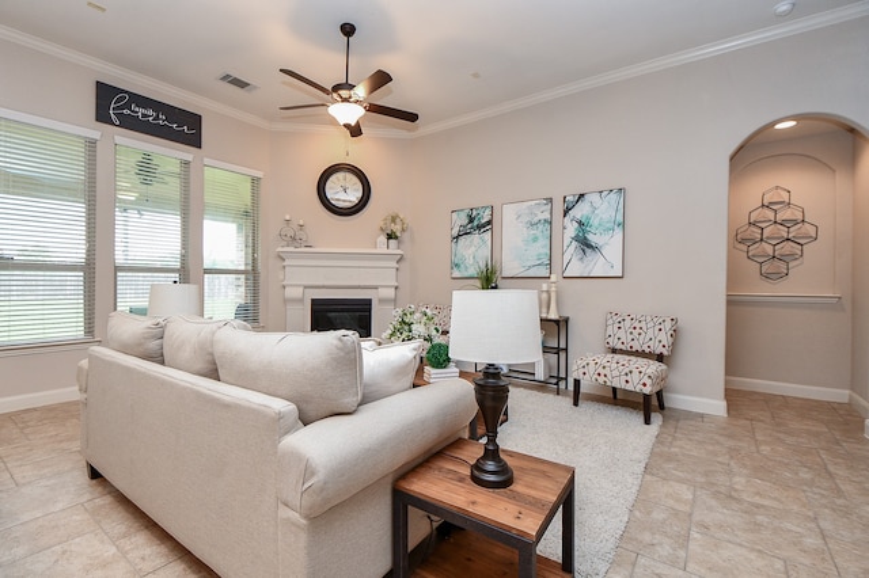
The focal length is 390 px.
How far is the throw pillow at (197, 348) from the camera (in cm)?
165.3
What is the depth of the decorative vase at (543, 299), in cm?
408.2
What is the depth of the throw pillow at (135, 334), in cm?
187.0
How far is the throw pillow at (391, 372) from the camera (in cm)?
151.6
